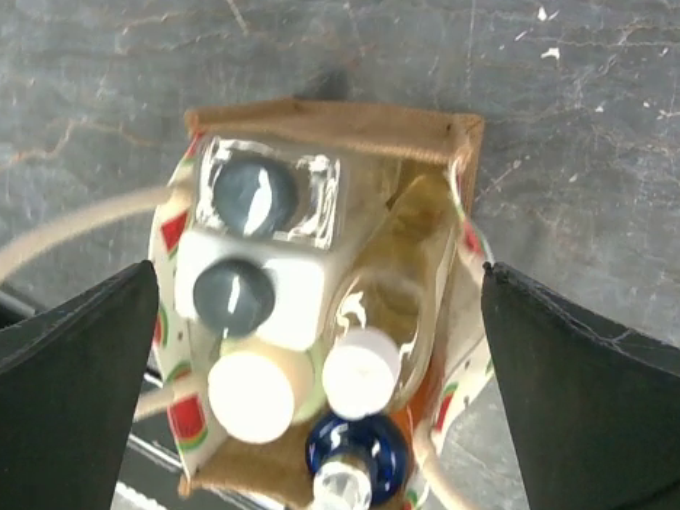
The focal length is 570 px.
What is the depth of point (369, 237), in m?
0.283
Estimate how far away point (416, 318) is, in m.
0.255
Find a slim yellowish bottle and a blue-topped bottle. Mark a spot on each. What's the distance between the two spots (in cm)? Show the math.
Slim yellowish bottle: at (368, 363), depth ≈ 23.6 cm
Blue-topped bottle: at (356, 449), depth ≈ 28.6 cm
Offset across the image ≈ 5.7 cm
Depth offset = 28.6 − 23.6 = 5.0 cm
Straight-line distance = √(offset across the image² + depth offset²) = √(5.7² + 5.0²) = 7.6 cm
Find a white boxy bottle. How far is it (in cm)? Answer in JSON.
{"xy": [244, 289], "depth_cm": 24.5}
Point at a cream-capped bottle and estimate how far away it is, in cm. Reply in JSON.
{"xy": [252, 394], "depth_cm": 27.8}
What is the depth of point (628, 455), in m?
0.079
